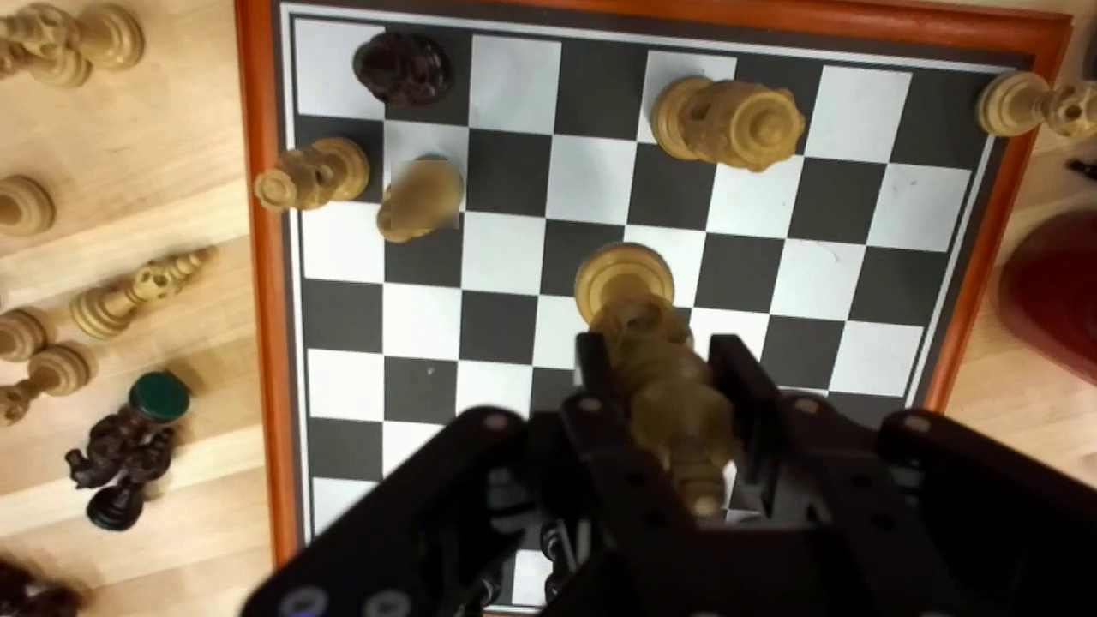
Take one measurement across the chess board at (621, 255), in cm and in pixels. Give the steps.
Actual span ≈ 37.6 cm
Edges: (257, 279), (1000, 231)
Span in pixels = √((1000 − 257)² + (279 − 231)²) = 745 px
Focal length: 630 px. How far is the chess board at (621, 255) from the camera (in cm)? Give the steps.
Distance from the camera = focal length × actual span ÷ span in pixels = 630 × 37.6 ÷ 745 = 31.8 cm
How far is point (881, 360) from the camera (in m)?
0.33
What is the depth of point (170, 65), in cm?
30.7
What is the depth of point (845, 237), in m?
0.31
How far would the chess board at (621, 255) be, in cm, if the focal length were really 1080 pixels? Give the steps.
Distance from the camera = focal length × actual span ÷ span in pixels = 1080 × 37.6 ÷ 745 = 54.5 cm
